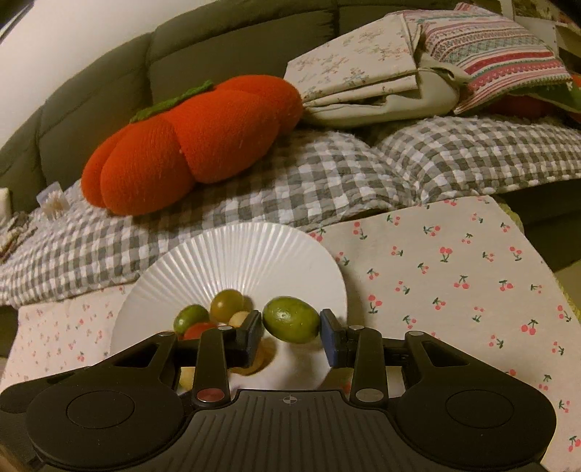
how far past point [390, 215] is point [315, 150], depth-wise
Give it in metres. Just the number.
0.092
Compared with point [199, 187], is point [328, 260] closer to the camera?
Yes.
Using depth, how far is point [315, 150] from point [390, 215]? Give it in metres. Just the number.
0.151
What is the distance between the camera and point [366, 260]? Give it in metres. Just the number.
0.251
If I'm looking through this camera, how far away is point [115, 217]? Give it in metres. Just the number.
0.334
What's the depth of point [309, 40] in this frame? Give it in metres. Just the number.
0.556
